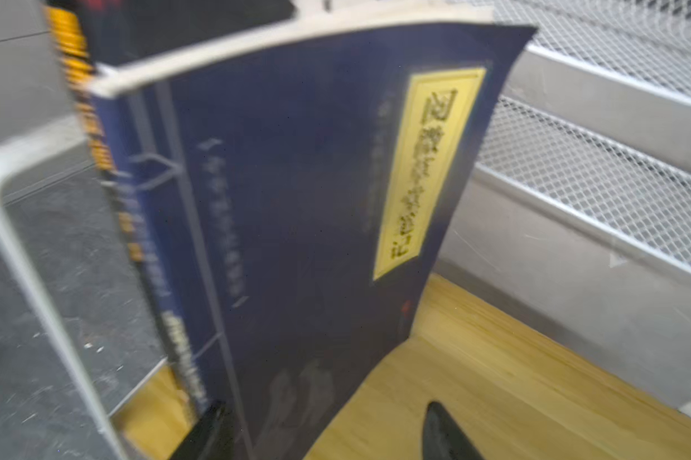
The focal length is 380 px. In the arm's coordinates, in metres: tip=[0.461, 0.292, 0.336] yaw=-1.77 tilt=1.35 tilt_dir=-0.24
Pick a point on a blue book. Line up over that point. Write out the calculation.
Blue book: pixel (293, 138)
Spot straight below the gripper: below the picture
Error right in the picture ≈ -0.017 m
Error up in the picture ≈ 0.048 m
Picture right, in the arm's axes = (cos(yaw), sin(yaw)) = (cos(-1.77), sin(-1.77)) = (-0.198, -0.980)
Picture up, in the arm's axes = (-sin(yaw), cos(yaw)) = (0.980, -0.198)
Move = error right × picture right + error up × picture up = -0.017 × (-0.198, -0.980) + 0.048 × (0.980, -0.198) = (0.050, 0.007) m
Goal = tip + move = (0.461, 0.292) + (0.050, 0.007) = (0.511, 0.299) m
Distance to move = √(0.050² + 0.007²) = 0.050 m
Lined up to begin with (within 0.02 m)? 0.050 ≥ 0.02, so no
